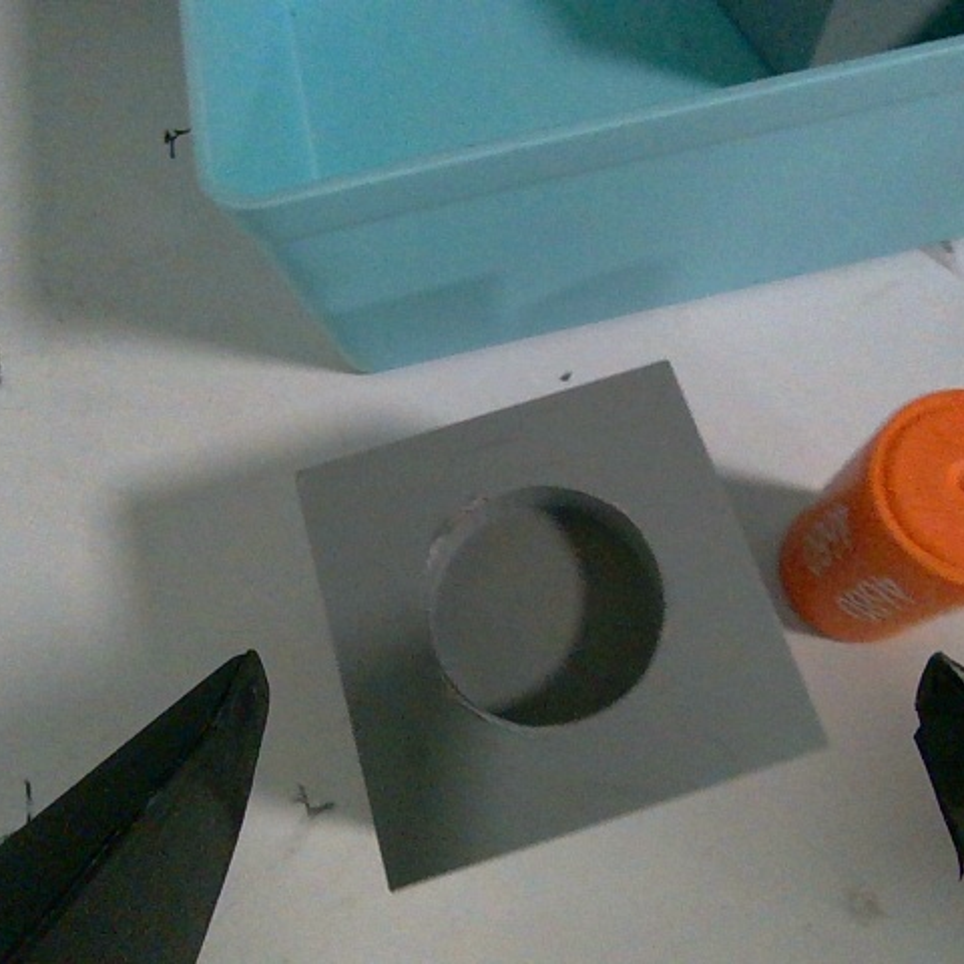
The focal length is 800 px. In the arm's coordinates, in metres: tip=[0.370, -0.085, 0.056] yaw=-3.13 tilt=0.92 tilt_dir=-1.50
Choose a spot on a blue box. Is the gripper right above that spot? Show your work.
Blue box: at (663, 181)
Where the gripper would land: (562, 723)
Offset right in the image ≈ 0.027 m
Offset up in the image ≈ 0.130 m
Image right, in the arm's axes = (cos(yaw), sin(yaw)) = (cos(-3.13), sin(-3.13)) = (-1.000, -0.012)
Image up, in the arm's axes = (-sin(yaw), cos(yaw)) = (0.012, -1.000)
Move = offset right × image right + offset up × image up = 0.027 × (-1.000, -0.012) + 0.130 × (0.012, -1.000) = (-0.025, -0.130) m
New position = tip + move = (0.370, -0.085) + (-0.025, -0.130) = (0.345, -0.215) m
Distance to move = √((-0.025)² + (-0.130)²) = 0.132 m
Lined up (within 0.02 m)? 0.132 ≥ 0.02, so no
